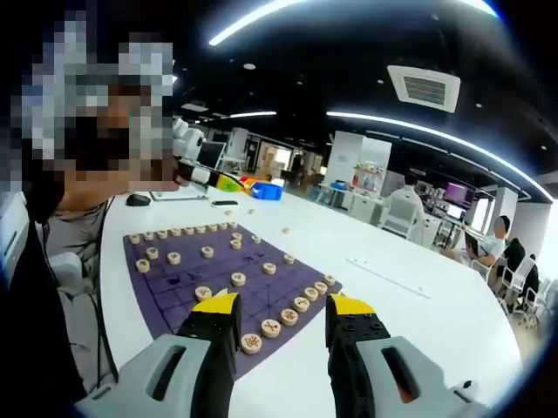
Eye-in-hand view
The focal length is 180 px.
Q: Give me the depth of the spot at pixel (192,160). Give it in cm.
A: 33.2 centimeters
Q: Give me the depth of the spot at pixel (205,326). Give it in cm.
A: 6.7 centimeters
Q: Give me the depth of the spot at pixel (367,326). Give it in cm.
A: 6.4 centimeters
